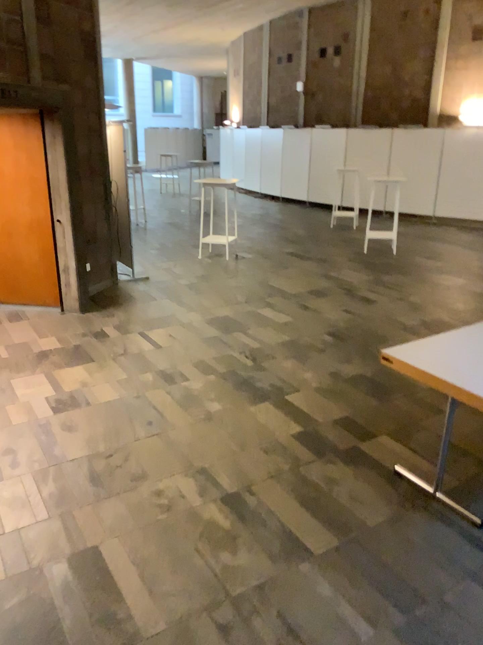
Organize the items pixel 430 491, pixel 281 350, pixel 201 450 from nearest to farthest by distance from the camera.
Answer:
pixel 430 491, pixel 201 450, pixel 281 350

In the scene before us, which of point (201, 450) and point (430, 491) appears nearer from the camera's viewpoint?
point (430, 491)

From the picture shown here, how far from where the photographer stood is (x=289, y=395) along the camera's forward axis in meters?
4.04

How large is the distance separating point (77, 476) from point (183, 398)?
1091 mm

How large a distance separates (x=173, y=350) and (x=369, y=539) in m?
2.66

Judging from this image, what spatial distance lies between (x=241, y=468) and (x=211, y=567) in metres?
0.77

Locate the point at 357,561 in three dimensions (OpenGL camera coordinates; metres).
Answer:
(0.54, -1.14, -2.48)

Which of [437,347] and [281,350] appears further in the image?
[281,350]

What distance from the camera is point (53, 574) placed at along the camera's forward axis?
238 centimetres

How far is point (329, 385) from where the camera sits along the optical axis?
4203 millimetres

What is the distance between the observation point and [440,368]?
109 inches

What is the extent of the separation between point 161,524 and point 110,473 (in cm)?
54

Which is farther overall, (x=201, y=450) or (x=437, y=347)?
(x=201, y=450)

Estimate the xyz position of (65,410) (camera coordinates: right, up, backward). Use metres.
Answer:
(-1.24, -0.67, -3.77)

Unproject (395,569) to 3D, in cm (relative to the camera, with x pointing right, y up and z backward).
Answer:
(71, -116, -244)

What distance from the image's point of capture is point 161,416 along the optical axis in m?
3.73

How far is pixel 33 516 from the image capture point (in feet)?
9.01

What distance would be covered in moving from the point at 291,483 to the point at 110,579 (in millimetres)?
1112

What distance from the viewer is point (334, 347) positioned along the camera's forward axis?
491 cm

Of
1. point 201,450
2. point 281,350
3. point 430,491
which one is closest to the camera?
point 430,491

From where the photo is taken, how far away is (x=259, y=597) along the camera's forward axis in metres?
2.29

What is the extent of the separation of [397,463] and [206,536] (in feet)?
4.17

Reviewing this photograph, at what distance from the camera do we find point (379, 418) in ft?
12.2
